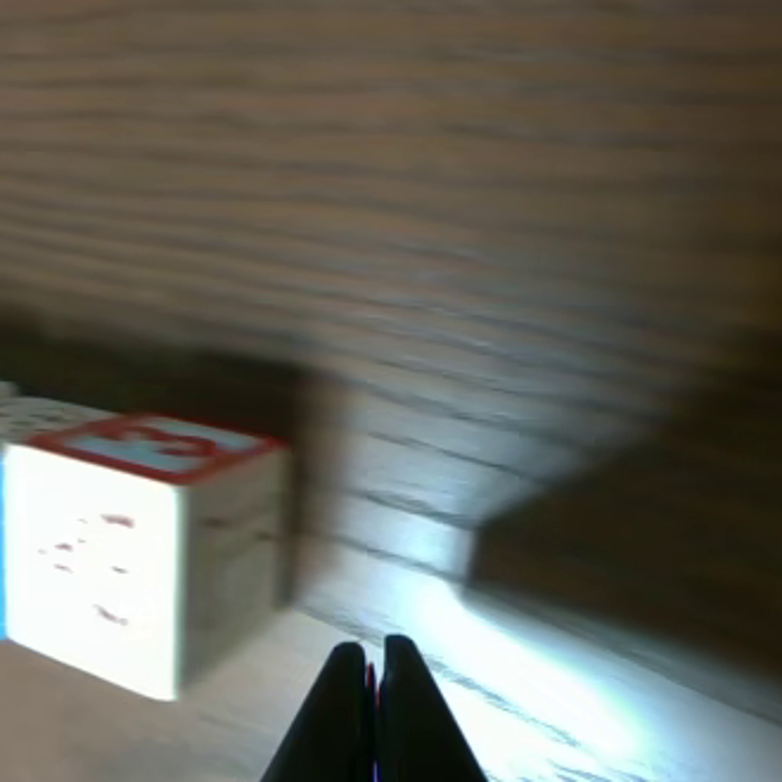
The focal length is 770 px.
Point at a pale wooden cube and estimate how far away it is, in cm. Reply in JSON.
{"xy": [143, 494], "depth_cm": 9.7}
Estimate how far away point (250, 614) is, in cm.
11.8
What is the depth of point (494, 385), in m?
0.10
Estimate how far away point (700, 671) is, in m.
0.10
